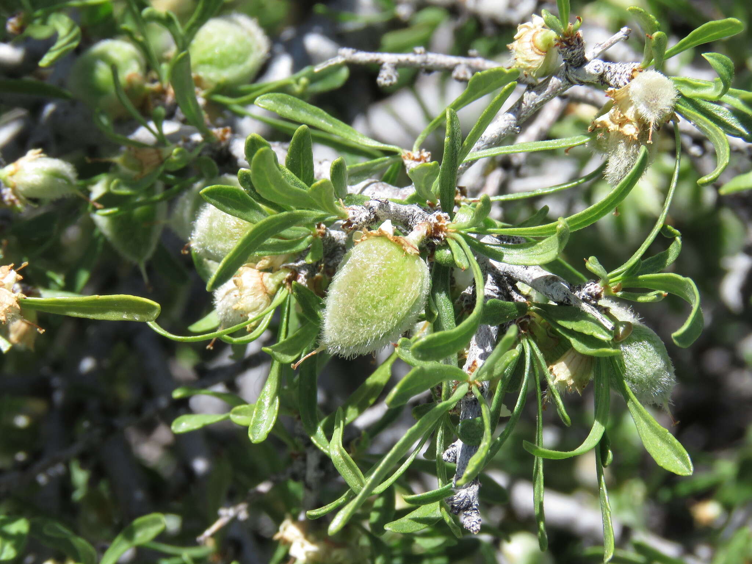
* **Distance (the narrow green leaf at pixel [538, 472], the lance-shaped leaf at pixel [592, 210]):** 3 cm
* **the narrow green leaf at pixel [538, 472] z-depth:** 9 cm
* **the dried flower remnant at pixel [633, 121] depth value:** 9 cm
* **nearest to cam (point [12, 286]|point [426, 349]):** Point [426, 349]
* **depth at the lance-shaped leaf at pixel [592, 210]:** 9 cm
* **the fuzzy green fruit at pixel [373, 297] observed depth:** 8 cm
